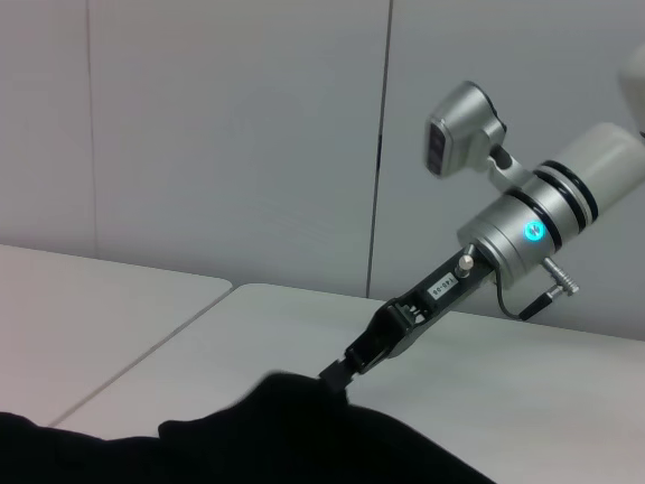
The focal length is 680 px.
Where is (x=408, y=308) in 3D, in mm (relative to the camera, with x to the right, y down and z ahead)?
(61, 47, 482)

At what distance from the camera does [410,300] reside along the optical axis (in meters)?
0.484

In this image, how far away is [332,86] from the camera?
80.8 cm

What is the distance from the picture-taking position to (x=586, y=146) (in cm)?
50.4

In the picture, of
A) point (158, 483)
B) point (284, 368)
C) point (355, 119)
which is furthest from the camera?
point (355, 119)

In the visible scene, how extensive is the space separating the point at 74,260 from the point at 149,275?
0.111 metres

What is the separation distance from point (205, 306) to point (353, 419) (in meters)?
0.313

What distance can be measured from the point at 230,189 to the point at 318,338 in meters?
0.257

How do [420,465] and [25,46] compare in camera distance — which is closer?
[420,465]

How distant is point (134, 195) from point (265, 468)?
526 millimetres

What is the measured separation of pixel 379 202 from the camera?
832 mm

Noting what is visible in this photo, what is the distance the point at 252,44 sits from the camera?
0.816m

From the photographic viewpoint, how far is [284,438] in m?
0.503

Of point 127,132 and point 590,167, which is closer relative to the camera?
point 590,167

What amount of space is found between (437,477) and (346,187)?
0.441 metres

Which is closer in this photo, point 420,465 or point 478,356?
point 420,465

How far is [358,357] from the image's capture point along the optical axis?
1.641ft

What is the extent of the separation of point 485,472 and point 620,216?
0.400 metres

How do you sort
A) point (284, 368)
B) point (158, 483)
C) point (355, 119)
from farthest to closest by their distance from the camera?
1. point (355, 119)
2. point (284, 368)
3. point (158, 483)

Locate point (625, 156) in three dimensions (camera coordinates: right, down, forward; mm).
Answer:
(217, -61, 492)

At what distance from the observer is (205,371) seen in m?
0.622

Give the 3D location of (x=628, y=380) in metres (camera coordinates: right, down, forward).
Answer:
(0.297, 0.134, 0.665)

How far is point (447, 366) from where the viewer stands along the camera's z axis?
66.8 cm
